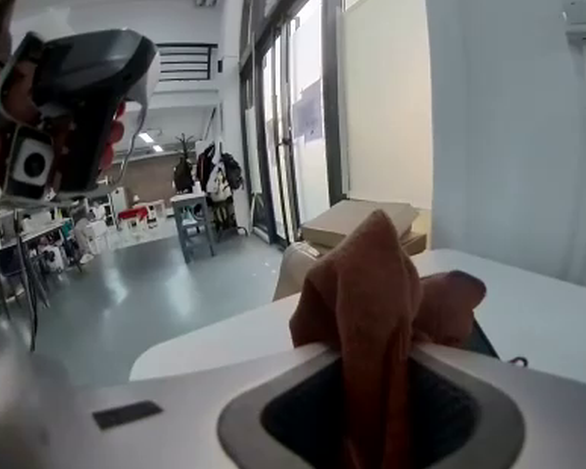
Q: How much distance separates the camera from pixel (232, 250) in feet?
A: about 10.1 feet
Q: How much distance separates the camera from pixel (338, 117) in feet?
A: about 4.2 feet
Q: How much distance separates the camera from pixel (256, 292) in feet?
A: about 6.5 feet
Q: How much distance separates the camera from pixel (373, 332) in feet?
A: about 0.3 feet
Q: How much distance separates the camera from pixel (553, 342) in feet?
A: about 0.4 feet
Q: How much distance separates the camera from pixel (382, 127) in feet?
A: about 3.3 feet
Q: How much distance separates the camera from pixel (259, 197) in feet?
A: about 10.6 feet
